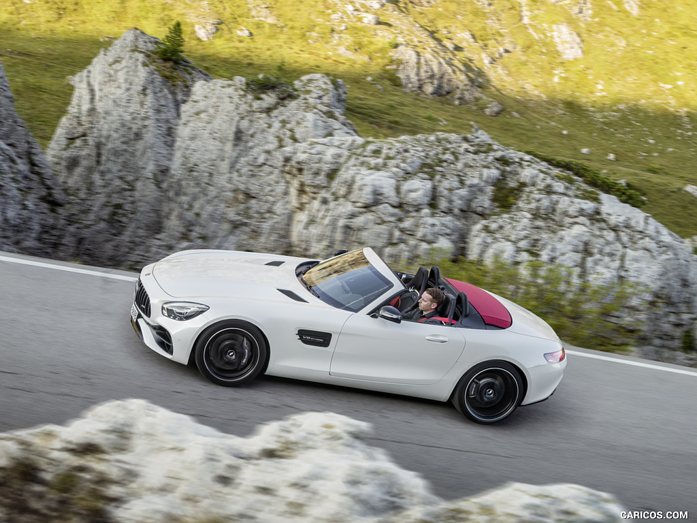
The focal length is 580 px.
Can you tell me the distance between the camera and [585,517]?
329 cm

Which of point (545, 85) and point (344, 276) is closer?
point (344, 276)

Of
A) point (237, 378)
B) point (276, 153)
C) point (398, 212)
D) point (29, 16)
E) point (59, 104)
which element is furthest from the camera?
point (29, 16)

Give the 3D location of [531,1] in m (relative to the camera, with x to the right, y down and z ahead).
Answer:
(21.59, -30.56, 68.69)

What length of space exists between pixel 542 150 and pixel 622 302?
32.6 metres

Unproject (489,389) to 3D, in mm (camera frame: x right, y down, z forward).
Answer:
(1329, 1207, 5520)

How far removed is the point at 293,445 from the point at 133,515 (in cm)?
107

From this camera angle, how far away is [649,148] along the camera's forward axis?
46.5 meters

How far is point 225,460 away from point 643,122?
56779mm

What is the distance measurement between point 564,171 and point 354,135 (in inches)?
209

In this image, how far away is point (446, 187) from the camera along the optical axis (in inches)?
503

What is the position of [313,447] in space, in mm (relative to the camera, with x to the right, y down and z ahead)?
(-219, 1163, 3646)

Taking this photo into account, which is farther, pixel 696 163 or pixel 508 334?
pixel 696 163

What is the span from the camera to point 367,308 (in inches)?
212

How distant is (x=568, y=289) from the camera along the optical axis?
929 cm

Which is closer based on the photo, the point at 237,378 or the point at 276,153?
the point at 237,378

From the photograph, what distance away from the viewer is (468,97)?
48906 millimetres

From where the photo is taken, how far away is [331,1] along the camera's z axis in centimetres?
5716

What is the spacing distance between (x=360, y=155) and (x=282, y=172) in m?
2.31

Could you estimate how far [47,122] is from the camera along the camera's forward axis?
91.1 ft

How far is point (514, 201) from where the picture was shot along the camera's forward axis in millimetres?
12875

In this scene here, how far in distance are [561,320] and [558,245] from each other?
11.4 ft

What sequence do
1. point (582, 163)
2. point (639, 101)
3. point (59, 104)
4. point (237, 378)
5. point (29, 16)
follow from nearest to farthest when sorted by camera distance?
point (237, 378) → point (59, 104) → point (582, 163) → point (29, 16) → point (639, 101)
